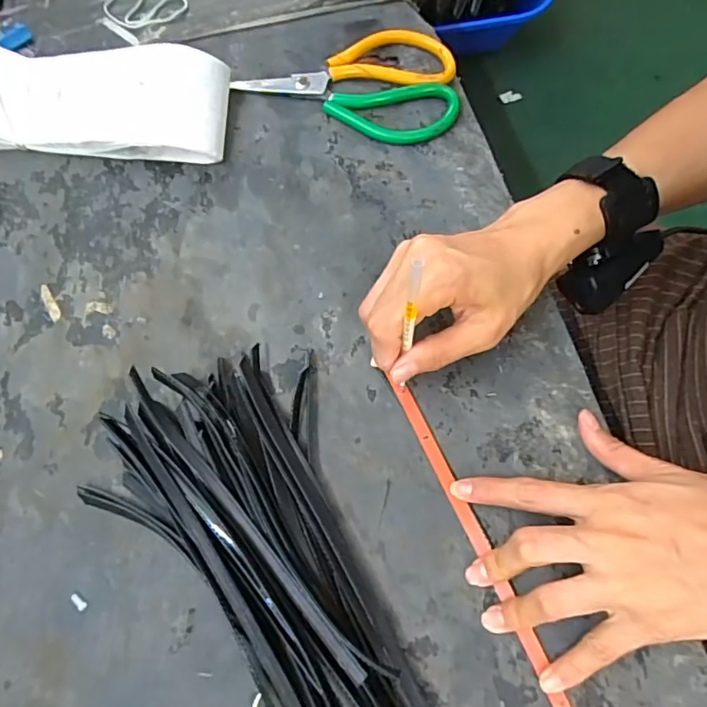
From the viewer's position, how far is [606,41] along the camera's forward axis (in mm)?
1325

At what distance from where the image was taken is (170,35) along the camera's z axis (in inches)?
16.84

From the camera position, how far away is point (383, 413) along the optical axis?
0.342 meters

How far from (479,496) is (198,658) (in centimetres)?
18.0

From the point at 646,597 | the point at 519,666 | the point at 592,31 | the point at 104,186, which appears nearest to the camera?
the point at 646,597

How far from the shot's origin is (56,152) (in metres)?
0.402

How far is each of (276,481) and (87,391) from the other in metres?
0.145

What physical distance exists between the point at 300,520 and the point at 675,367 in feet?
0.958

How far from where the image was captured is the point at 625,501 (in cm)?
28.2

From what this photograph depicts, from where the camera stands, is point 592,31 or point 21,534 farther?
point 592,31

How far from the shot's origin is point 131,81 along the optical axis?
376 millimetres

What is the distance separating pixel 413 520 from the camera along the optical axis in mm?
320

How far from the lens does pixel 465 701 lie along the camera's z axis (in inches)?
11.48

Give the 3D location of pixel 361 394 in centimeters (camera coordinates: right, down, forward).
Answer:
(0.5, 2.6, 34.6)

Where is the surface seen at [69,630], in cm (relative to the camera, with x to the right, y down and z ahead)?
(-16.0, 15.5, 30.5)

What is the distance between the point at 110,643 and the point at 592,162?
1.301 feet

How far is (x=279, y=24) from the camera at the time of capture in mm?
426

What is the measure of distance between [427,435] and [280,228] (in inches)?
7.12

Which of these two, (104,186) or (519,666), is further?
(104,186)

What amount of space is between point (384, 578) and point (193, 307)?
0.215m

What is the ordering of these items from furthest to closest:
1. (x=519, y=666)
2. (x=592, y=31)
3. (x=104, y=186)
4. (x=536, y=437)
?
(x=592, y=31) > (x=104, y=186) > (x=536, y=437) > (x=519, y=666)

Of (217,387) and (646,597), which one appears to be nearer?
(646,597)

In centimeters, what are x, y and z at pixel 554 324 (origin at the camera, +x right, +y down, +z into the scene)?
(13.3, -2.0, 35.6)
